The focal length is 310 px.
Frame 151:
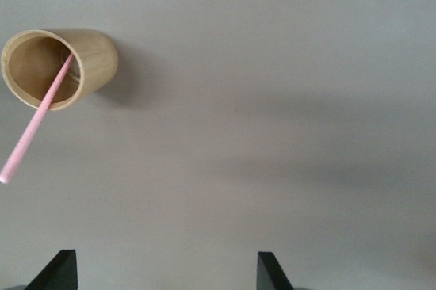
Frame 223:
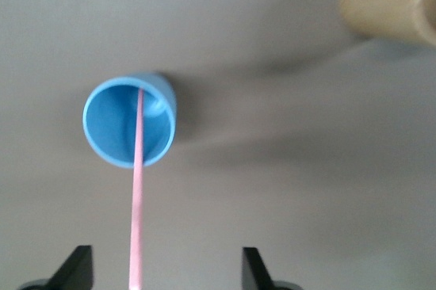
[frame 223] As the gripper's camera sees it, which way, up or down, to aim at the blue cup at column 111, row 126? up
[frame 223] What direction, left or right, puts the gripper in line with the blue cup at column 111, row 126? left
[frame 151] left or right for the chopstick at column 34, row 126 left
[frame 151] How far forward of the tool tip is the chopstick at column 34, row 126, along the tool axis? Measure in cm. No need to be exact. 14
